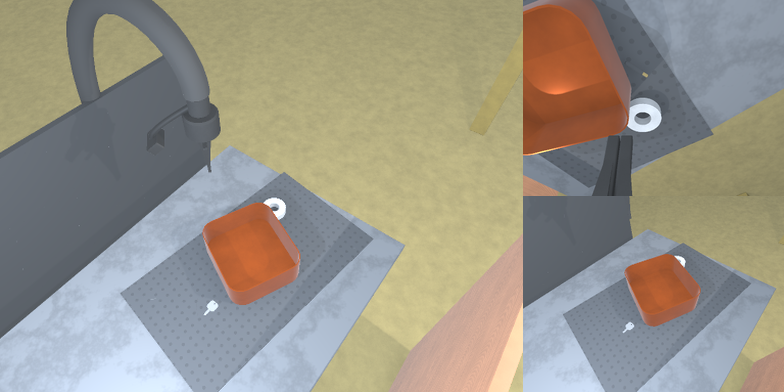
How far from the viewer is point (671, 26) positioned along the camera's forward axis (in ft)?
1.07

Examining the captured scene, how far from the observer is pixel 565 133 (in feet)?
1.24

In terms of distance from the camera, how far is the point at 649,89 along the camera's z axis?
38.9 centimetres

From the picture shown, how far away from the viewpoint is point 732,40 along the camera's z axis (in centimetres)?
34.4

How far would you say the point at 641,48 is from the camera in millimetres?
343

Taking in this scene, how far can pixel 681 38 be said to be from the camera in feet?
1.11

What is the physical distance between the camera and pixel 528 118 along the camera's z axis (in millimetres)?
414

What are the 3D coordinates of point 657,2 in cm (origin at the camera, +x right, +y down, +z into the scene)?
(0.6, -13.3, 30.7)

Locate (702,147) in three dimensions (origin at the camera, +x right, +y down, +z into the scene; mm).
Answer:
(318, 324, 1397)

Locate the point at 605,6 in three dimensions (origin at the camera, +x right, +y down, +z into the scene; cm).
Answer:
(-6.7, -12.9, 30.5)

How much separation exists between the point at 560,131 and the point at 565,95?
0.217ft

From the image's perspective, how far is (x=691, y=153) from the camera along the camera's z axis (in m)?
1.43

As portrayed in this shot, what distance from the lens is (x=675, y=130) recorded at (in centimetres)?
45.1
